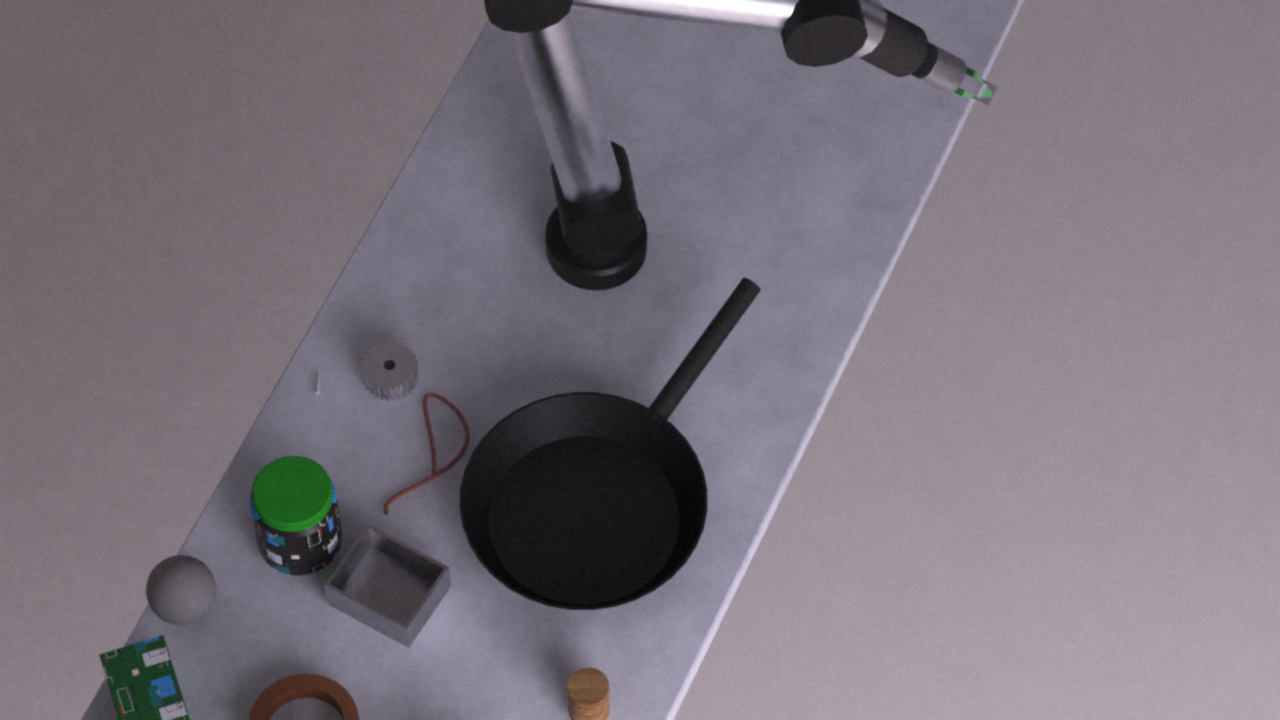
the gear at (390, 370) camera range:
11.5 ft.
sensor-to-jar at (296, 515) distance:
11.0 ft.
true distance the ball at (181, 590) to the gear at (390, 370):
1.1 ft.
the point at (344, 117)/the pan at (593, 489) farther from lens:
The point at (344, 117).
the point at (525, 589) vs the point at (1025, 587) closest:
The point at (525, 589).
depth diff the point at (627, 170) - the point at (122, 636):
-1.8 ft.
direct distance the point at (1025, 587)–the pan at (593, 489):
2.7 ft.
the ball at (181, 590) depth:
11.0 ft.
